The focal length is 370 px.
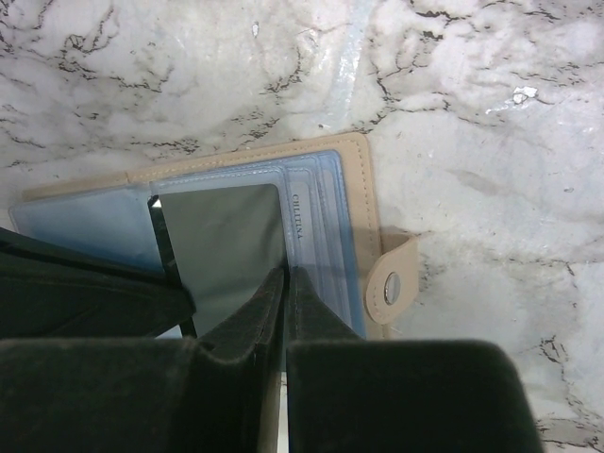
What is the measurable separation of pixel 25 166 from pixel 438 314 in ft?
0.658

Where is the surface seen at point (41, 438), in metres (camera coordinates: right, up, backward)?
(-0.021, -0.017, -0.029)

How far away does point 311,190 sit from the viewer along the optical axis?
144 millimetres

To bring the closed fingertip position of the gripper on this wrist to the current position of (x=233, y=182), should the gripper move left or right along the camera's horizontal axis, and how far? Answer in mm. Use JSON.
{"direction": "left", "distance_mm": 22}

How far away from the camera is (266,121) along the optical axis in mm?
146

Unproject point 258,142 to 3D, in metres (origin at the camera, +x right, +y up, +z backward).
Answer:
(-0.019, 0.035, -0.149)

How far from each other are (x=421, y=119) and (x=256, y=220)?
0.240 ft

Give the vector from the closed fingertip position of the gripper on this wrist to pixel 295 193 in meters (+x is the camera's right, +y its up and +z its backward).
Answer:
(0.003, 0.033, 0.004)

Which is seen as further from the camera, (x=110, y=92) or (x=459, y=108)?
(x=110, y=92)

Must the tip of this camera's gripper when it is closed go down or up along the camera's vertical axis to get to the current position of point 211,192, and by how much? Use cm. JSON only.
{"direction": "up", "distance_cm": 3.4}

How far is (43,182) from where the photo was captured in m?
0.173

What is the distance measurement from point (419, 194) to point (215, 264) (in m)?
0.087

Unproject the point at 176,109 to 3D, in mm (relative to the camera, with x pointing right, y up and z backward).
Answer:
(-52, 49, -152)

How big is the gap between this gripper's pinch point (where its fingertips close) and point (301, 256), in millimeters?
10

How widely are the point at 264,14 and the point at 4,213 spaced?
161 millimetres

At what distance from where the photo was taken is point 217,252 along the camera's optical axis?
0.502 ft

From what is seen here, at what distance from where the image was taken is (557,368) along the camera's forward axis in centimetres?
15.3

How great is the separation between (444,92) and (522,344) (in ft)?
0.352

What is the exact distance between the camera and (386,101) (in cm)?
13.6

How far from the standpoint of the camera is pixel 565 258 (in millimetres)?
140

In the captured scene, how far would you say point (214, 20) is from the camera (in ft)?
0.456

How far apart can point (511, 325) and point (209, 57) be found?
162mm

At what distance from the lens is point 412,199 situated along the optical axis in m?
0.144

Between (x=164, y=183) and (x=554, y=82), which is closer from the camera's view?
(x=554, y=82)

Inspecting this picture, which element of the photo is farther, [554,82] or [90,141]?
[90,141]
